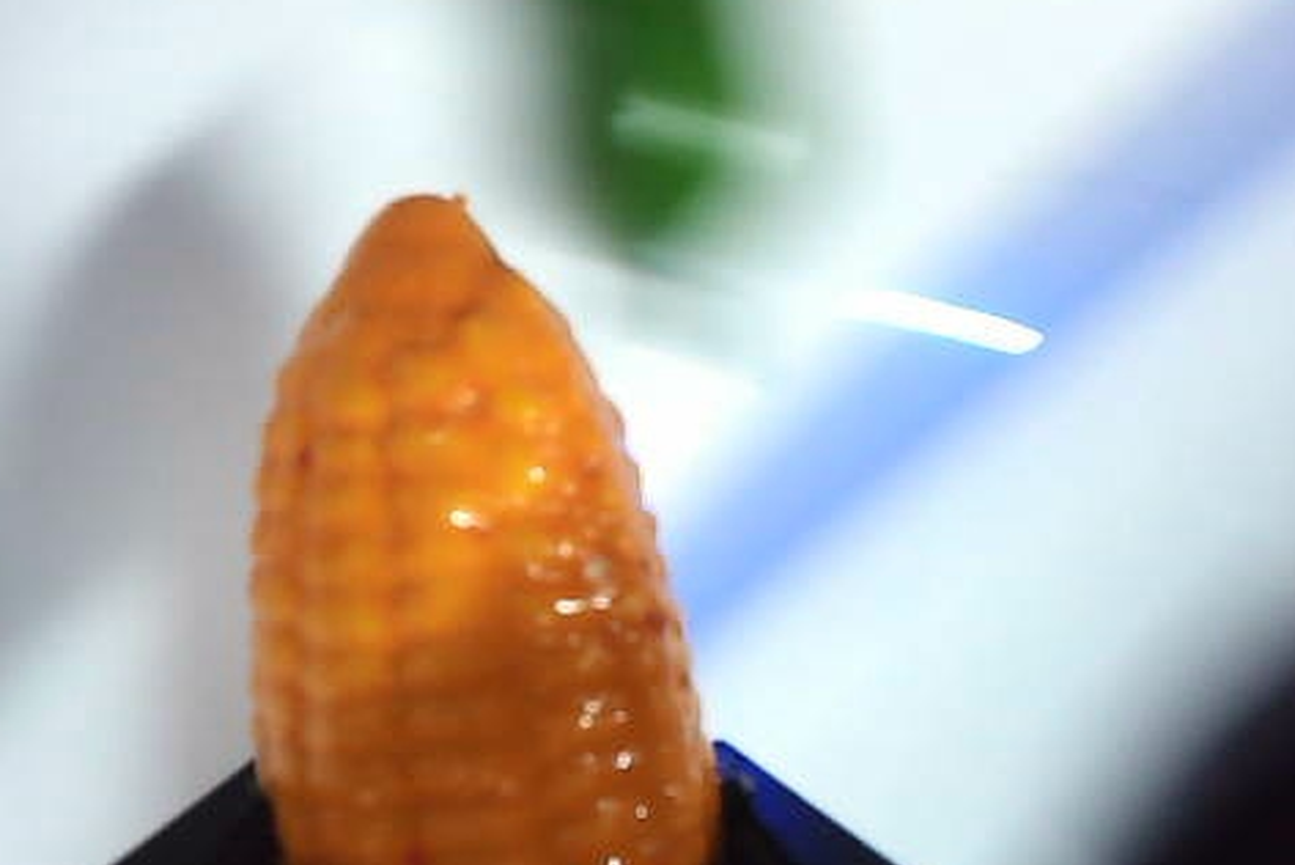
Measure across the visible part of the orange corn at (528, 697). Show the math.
Real size ≈ 3.9 cm
Edges: (255, 717), (693, 686)
Size in the image = √((693 − 255)² + (717 − 686)²) = 439 px
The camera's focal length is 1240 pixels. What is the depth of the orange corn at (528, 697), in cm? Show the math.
Distance from the camera = focal length × real size ÷ size in the image = 1240 × 3.9 ÷ 439 = 11.0 cm
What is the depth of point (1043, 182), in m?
0.218
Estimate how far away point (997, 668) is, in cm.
25.1
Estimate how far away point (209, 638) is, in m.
0.200
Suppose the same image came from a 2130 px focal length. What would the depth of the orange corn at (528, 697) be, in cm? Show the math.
Distance from the camera = focal length × real size ÷ size in the image = 2130 × 3.9 ÷ 439 = 18.9 cm
